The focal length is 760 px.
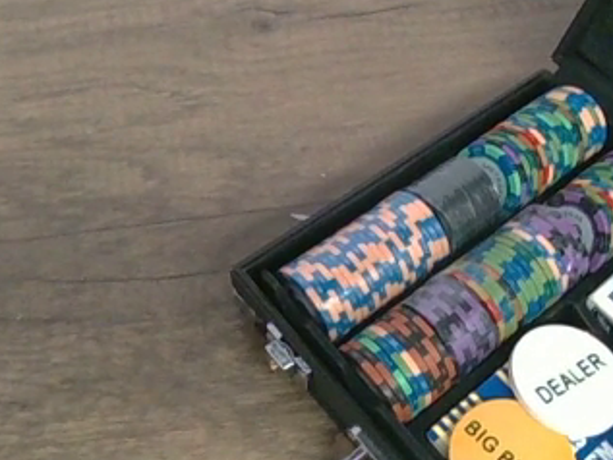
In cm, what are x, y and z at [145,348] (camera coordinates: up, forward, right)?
(-5.4, 34.3, -7.3)

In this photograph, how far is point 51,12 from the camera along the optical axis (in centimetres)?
46.3

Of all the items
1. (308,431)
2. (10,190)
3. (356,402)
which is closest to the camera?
(356,402)

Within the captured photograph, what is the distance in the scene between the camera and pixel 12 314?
13.80 inches

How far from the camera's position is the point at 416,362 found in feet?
0.97

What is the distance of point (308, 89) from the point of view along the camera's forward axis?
43.2 cm

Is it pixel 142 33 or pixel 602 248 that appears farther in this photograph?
pixel 142 33

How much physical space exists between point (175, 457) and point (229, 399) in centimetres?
3.3

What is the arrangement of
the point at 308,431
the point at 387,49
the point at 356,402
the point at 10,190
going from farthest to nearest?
the point at 387,49, the point at 10,190, the point at 308,431, the point at 356,402

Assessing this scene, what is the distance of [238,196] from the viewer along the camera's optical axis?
390 mm

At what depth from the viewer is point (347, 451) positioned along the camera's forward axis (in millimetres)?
321

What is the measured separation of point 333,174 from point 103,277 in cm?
12.8

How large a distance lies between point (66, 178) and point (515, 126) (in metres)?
0.23

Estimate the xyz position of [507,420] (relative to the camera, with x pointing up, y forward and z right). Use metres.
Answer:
(-0.073, 0.296, 0.078)

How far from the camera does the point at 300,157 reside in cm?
40.5

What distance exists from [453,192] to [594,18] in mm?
121

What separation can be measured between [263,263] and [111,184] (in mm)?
119

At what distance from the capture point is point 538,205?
1.123 ft

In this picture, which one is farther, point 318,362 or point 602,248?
point 602,248

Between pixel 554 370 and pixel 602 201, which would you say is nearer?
pixel 554 370

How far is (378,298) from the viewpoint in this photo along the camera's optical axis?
0.31m

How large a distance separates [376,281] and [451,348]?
4.0 centimetres

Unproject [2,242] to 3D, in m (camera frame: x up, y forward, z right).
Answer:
(-0.006, 0.372, -0.151)
